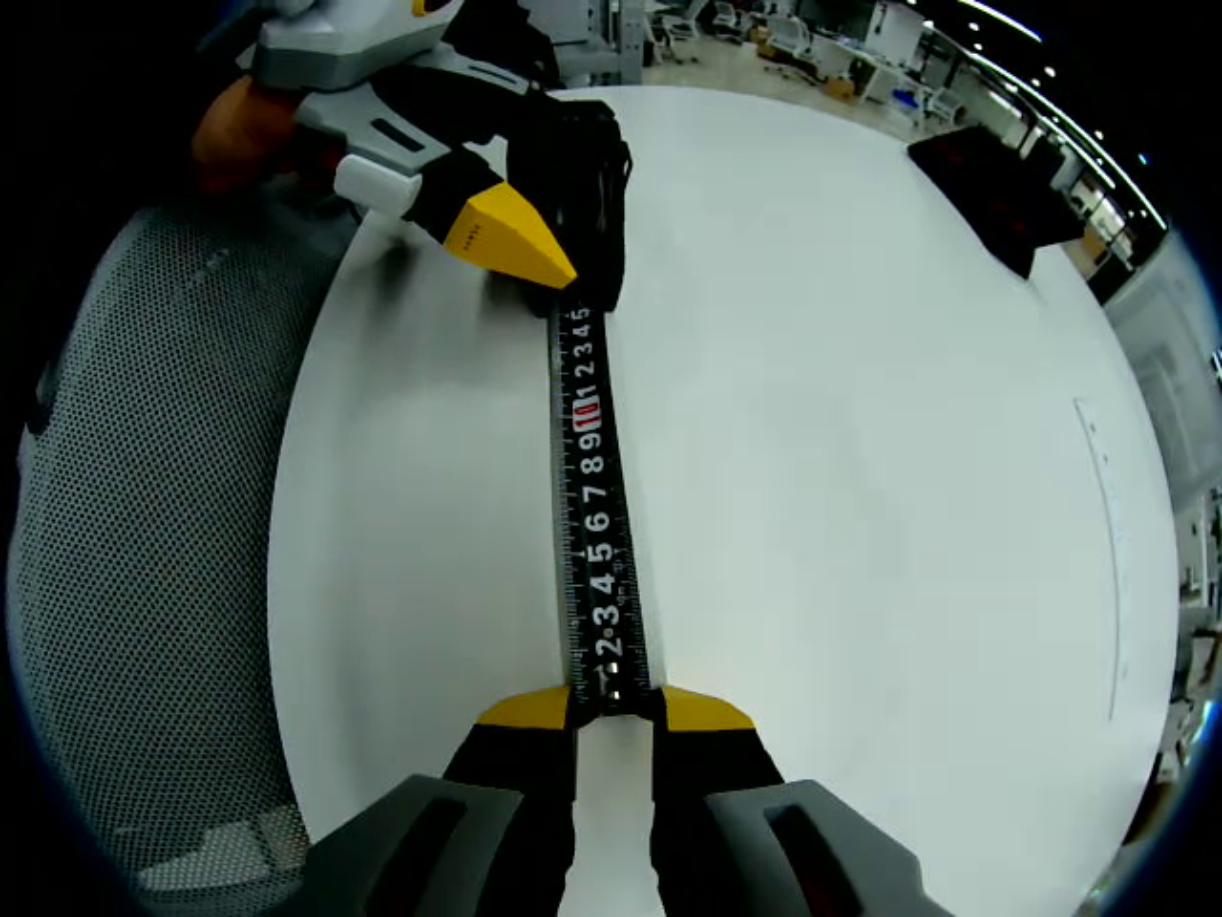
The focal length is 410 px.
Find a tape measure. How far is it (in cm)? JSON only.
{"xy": [600, 597], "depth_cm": 11.6}
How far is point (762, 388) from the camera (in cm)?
15.7
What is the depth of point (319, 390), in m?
0.160
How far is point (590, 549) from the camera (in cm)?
11.9
